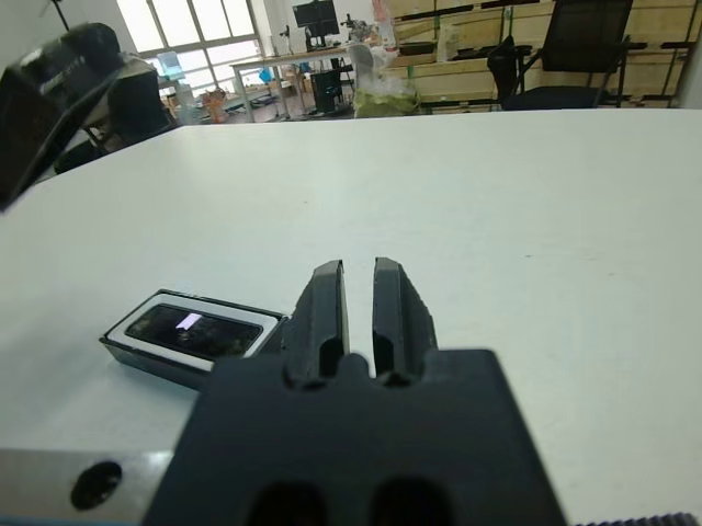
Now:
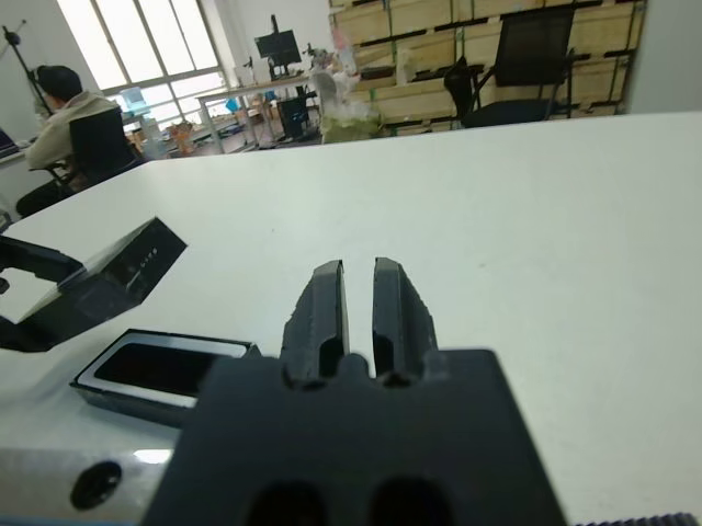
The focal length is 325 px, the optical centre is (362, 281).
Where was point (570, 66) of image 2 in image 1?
[625, 54]
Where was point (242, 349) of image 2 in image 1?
[273, 320]
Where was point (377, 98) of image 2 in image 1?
[415, 75]
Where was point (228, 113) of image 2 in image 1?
[261, 83]
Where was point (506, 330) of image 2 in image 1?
[550, 326]
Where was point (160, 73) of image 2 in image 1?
[197, 39]
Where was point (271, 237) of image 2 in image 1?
[302, 210]
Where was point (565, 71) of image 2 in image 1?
[619, 59]
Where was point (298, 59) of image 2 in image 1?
[336, 31]
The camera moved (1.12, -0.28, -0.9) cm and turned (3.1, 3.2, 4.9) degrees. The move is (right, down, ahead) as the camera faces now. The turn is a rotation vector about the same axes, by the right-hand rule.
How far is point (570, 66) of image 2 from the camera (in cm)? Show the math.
Same point in image 1: (625, 54)
Lens distortion: too large to triangulate
Depth by eye ≈ 189.1 cm
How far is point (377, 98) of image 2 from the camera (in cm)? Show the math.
Same point in image 1: (415, 75)
Lens distortion: small
Without the rotation = (415, 75) rotated by (-3.1, -3.2, -4.9) degrees = (379, 97)
Parallax in x = 379 - 377 = 2 px, too small to triangulate
Depth by eye ≈ 261.7 cm
